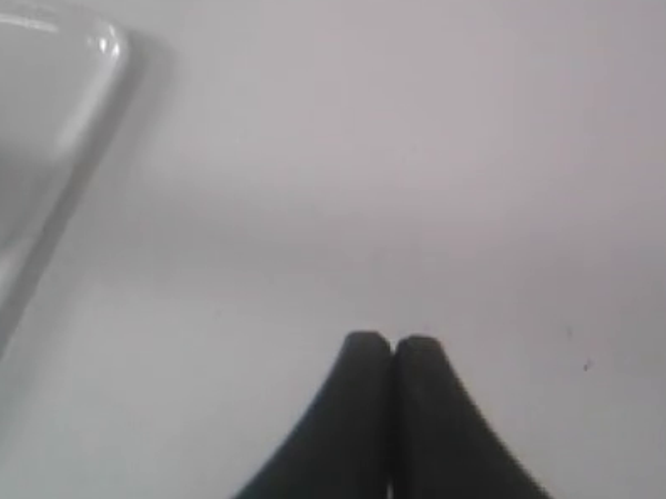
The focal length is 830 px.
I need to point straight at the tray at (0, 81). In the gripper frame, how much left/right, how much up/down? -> Left 21.4 centimeters, then down 3.7 centimeters
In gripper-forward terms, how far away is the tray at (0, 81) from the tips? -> 35.6 centimeters
